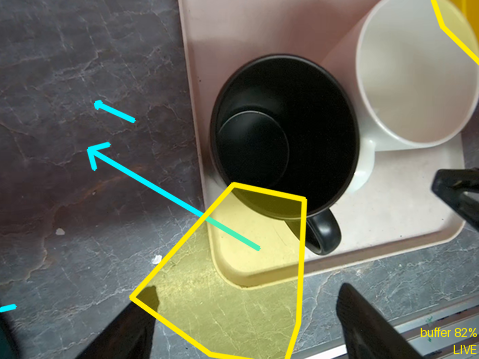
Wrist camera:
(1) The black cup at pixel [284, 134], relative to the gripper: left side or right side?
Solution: right
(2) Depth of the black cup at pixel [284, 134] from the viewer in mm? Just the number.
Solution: 200
